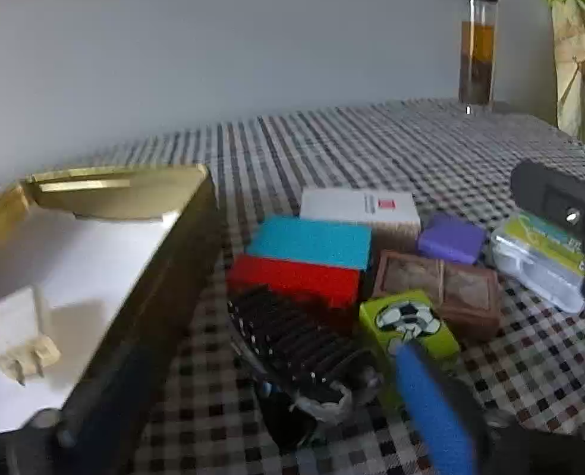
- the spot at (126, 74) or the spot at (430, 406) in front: spot at (430, 406)
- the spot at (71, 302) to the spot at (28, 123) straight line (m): 0.348
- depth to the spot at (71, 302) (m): 0.187
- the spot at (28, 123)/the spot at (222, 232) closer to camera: spot at (222, 232)
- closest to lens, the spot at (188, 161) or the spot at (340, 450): spot at (340, 450)
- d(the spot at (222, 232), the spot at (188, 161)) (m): 0.144
